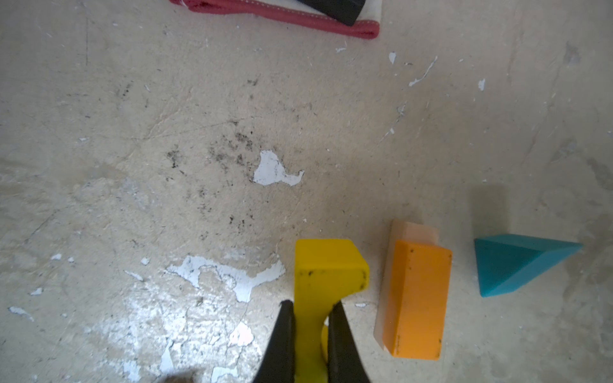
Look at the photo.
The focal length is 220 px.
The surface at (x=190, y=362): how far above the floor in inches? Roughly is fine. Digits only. 0
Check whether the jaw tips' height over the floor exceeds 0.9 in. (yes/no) Yes
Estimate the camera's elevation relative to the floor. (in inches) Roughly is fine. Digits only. 5
